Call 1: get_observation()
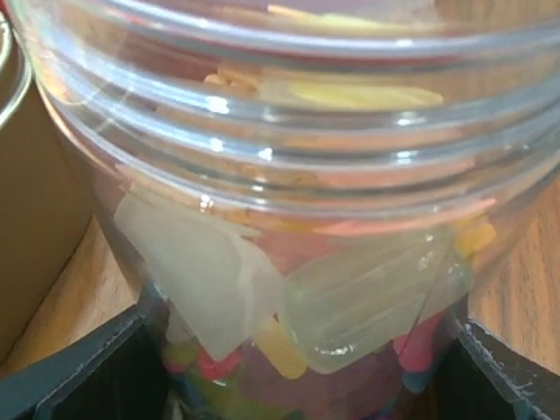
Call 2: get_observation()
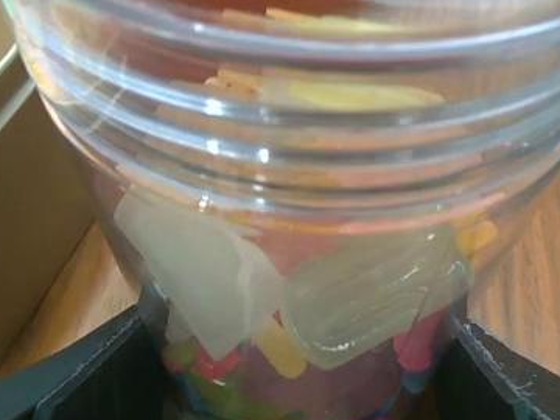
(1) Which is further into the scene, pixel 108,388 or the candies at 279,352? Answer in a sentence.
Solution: I think pixel 108,388.
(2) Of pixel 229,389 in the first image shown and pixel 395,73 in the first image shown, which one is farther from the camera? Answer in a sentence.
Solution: The farther one is pixel 229,389 in the first image shown.
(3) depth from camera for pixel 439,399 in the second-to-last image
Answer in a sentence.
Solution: It's 0.135 m away.
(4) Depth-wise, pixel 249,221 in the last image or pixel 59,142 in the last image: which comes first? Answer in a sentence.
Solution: Pixel 249,221 in the last image is the nearer one.
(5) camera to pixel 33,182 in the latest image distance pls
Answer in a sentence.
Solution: Its depth is about 0.140 m.
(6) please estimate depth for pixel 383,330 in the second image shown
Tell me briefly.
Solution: 0.083 m from the camera.
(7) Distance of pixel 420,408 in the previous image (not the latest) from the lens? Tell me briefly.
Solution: 0.144 m or so.
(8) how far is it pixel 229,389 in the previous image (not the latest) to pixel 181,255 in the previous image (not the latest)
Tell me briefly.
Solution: About 0.037 m apart.
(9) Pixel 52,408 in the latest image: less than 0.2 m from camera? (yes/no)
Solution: Yes
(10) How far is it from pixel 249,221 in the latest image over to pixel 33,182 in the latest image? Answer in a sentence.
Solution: I get 0.094 m.
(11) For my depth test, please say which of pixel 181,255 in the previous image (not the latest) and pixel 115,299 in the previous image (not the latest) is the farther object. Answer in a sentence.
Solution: I think pixel 115,299 in the previous image (not the latest).
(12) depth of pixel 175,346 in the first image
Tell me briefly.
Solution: 0.102 m.
